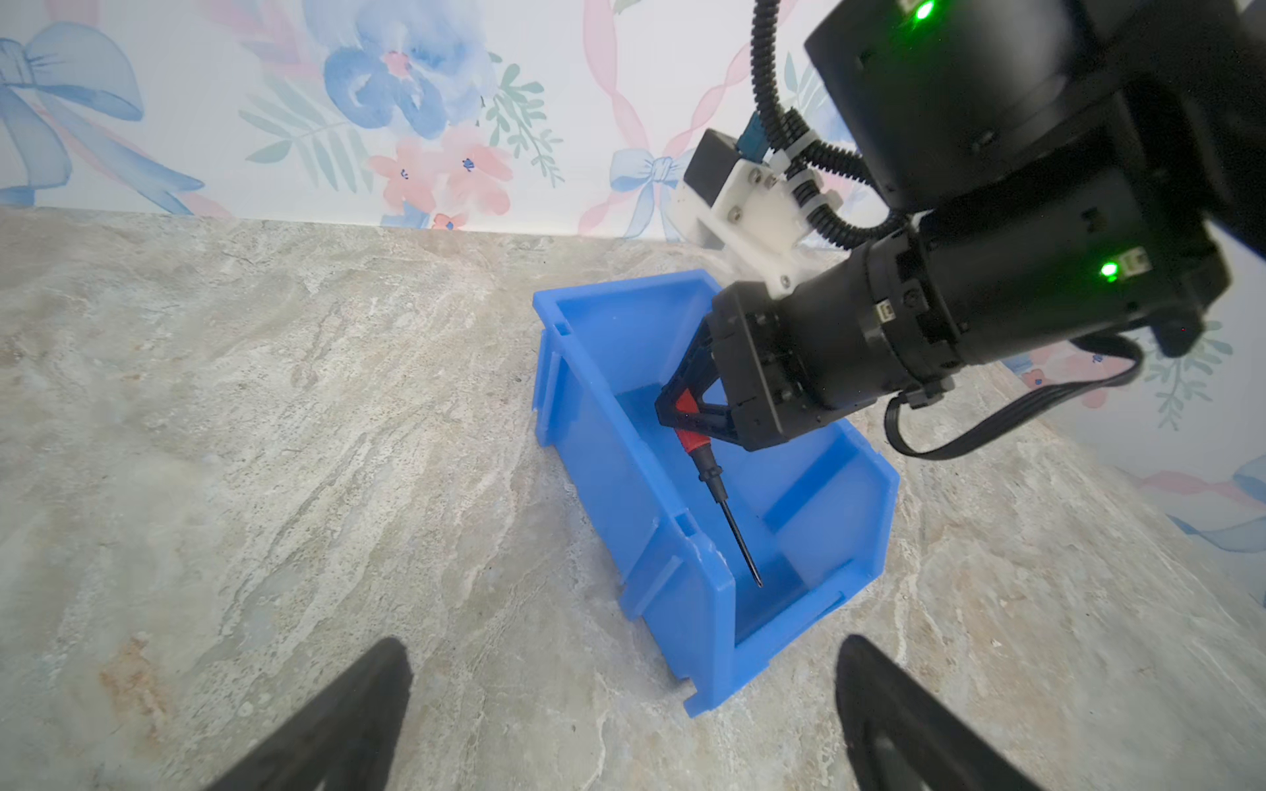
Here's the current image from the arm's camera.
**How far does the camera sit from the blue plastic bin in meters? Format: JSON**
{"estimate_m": 0.316}

